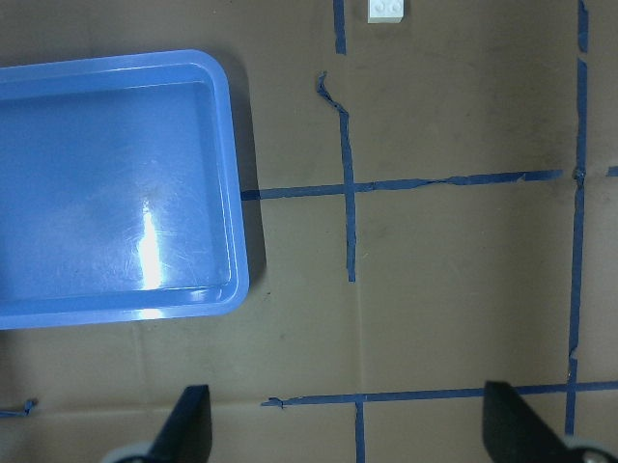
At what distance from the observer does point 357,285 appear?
0.49m

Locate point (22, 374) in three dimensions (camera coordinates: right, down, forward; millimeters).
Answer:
(-339, 169, 525)

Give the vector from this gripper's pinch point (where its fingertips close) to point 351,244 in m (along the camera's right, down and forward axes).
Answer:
(0.031, -0.044, 0.324)

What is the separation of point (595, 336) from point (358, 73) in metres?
0.38

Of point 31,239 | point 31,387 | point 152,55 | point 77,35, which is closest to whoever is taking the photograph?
point 152,55

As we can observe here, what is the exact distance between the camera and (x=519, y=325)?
19.40 inches

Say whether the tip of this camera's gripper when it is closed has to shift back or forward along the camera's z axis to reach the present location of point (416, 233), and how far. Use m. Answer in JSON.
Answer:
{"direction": "forward", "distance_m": 0.320}

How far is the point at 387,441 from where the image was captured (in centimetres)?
52.2

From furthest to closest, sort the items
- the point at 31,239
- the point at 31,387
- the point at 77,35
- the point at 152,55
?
the point at 31,387
the point at 31,239
the point at 77,35
the point at 152,55

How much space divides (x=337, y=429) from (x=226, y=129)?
1.177ft

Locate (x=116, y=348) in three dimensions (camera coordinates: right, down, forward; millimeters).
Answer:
(-223, 135, 515)

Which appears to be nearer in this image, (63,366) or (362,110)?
(362,110)

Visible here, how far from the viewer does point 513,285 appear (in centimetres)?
48.6

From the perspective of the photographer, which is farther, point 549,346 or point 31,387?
point 31,387

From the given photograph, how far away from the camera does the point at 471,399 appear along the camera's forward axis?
1.672 ft

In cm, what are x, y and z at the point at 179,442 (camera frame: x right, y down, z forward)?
(-3.3, 5.3, 11.3)

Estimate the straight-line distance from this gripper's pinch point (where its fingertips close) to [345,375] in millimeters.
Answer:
367

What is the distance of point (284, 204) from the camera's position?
18.87 inches

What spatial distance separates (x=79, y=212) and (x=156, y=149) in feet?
0.37

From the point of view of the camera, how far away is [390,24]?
17.49 inches

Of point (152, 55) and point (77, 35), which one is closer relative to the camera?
point (152, 55)

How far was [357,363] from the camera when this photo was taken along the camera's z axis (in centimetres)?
50.7

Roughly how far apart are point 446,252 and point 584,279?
0.497 ft

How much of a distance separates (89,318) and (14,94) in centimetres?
24.5

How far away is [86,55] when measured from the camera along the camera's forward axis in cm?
46.1

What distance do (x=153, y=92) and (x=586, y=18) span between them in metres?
0.44

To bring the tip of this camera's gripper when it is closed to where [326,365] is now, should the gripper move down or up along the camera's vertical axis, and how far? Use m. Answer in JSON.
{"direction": "down", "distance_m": 0.094}
